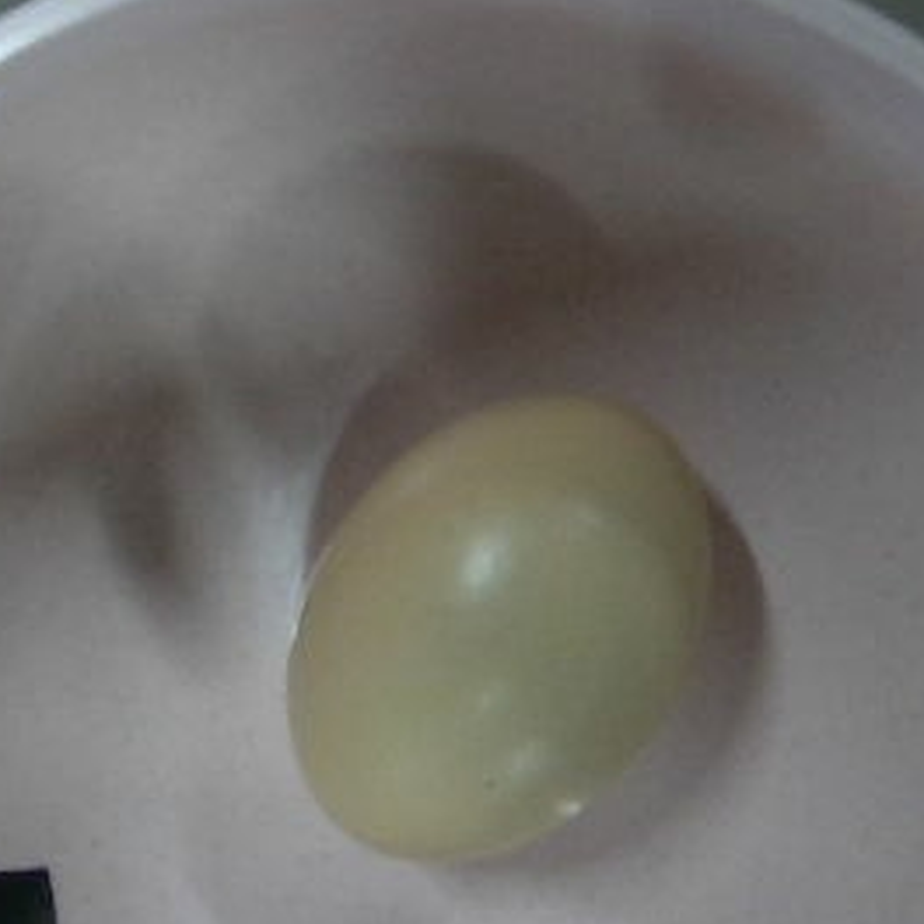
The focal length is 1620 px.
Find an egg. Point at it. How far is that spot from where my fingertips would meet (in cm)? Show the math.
Where the fingertips would meet: pixel (534, 910), depth ≈ 16.0 cm
Egg: pixel (505, 610), depth ≈ 17.1 cm
Ahead = object depth - fingertip depth = 17.1 - 16.0 = 1.1 cm
Right of the fingertips ≈ -0.2 cm
Down from the fingertips ≈ -2.8 cm
Straight-line distance = √(ahead² + right² + down²) = √(1.1² + (-0.2)² + (-2.8)²) = 3.0 cm
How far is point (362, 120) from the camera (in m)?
0.180
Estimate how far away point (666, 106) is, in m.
0.168
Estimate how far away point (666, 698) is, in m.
0.179
